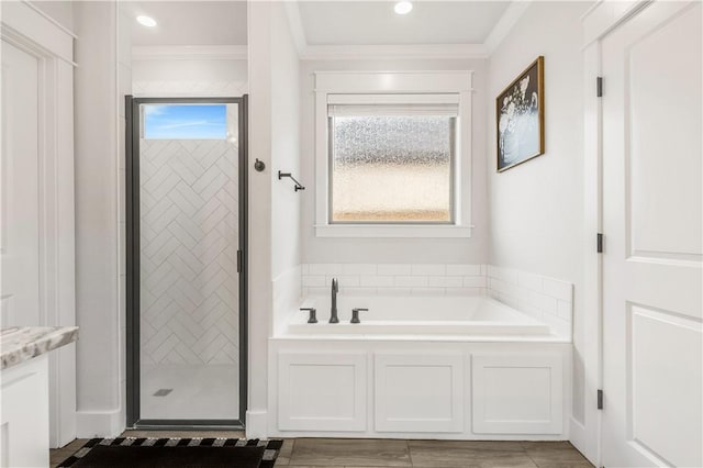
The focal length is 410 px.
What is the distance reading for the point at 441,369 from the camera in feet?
7.14

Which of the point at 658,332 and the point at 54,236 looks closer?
the point at 658,332

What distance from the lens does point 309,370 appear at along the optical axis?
7.20 ft

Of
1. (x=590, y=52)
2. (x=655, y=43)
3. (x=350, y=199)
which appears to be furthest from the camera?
(x=350, y=199)

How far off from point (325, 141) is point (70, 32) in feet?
5.69

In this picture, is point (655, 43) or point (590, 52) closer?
point (655, 43)

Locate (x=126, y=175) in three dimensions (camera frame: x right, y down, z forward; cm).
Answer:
(-125, -33, 230)

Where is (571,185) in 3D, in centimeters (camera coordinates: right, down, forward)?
(112, -25, 210)

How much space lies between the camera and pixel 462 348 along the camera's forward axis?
218 centimetres

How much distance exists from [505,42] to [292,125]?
1.62 meters

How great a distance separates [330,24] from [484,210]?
71.6 inches

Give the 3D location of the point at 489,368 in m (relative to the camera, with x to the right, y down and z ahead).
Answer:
(0.72, 0.70, 2.16)

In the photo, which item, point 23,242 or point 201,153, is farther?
point 201,153

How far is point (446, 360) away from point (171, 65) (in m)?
2.92

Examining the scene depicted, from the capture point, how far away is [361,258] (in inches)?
132

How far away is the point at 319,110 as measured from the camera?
3295 mm

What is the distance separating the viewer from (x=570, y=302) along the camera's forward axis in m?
2.12

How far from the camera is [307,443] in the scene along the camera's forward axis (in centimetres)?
216

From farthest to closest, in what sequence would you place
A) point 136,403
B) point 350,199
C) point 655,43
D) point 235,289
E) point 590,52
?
1. point 350,199
2. point 235,289
3. point 136,403
4. point 590,52
5. point 655,43

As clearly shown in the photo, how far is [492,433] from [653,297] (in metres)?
1.07

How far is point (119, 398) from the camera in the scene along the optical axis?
7.37ft

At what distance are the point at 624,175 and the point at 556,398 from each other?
1.18 meters

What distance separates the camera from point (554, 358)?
215 centimetres
